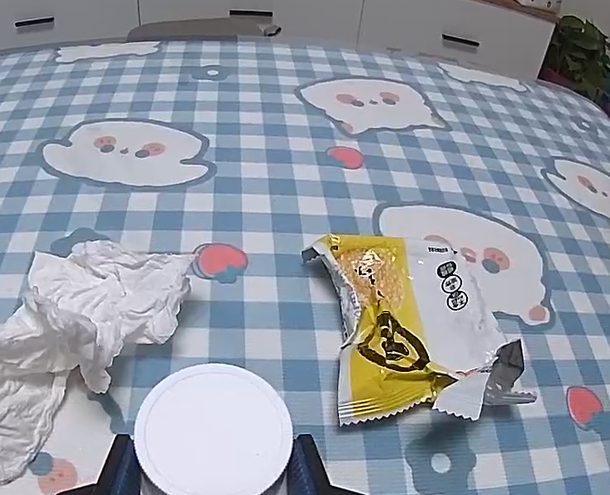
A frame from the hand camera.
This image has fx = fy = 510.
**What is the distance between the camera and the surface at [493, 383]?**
0.183 m.

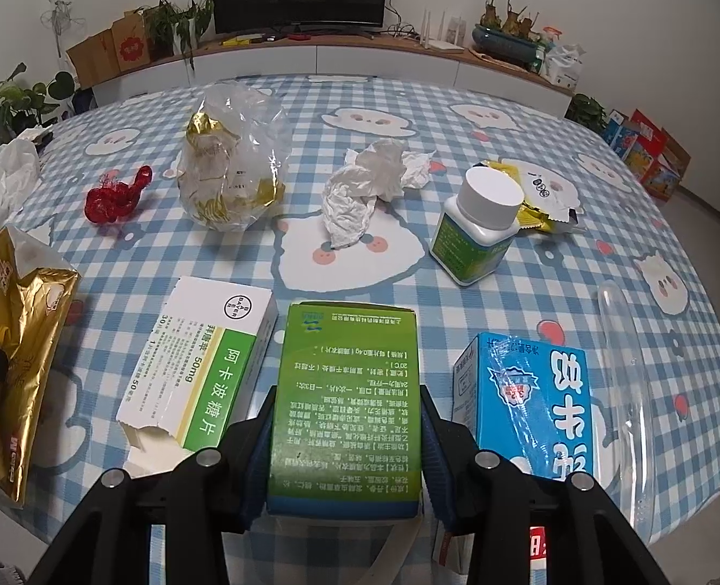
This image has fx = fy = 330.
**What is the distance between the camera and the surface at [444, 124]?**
0.359 m.

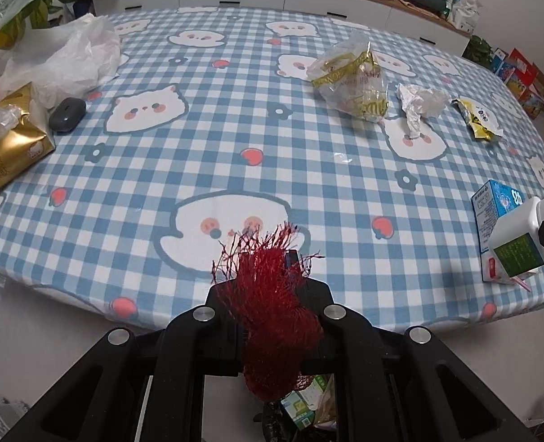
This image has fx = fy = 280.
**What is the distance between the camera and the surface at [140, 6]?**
1.063 m.

